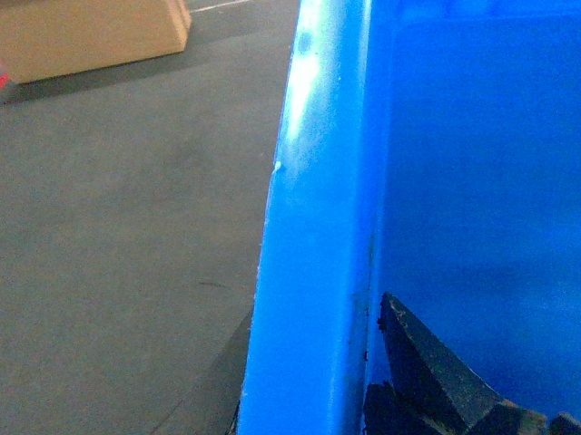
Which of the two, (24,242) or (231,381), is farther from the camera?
(24,242)

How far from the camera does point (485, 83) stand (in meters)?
0.22

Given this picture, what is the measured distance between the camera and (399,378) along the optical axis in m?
0.09

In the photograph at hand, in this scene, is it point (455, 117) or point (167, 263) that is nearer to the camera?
point (455, 117)

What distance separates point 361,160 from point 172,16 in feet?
2.98

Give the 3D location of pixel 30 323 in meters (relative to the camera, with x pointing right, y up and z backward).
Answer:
(-0.333, -0.121, -0.451)

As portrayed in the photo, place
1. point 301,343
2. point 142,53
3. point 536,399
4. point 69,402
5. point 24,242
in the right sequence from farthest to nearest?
point 142,53
point 24,242
point 69,402
point 536,399
point 301,343

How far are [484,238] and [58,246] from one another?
0.57 metres

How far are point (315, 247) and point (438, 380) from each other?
0.04 m

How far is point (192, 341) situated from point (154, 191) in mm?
294

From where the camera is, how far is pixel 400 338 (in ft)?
0.28

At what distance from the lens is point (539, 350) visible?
191mm

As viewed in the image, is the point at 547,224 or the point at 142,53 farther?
the point at 142,53

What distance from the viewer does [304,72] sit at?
0.07 m

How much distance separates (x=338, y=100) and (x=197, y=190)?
0.48 m

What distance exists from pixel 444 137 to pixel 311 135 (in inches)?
6.87

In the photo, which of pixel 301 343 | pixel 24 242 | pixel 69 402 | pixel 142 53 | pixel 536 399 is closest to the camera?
pixel 301 343

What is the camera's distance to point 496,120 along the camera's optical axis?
0.22 metres

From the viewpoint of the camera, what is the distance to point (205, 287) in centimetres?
40.7

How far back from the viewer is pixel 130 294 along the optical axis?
1.480ft

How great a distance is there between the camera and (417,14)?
226mm

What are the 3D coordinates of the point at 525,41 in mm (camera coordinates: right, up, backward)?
(135, 111, -220)

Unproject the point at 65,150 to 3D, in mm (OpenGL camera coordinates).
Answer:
(-435, 139, -679)
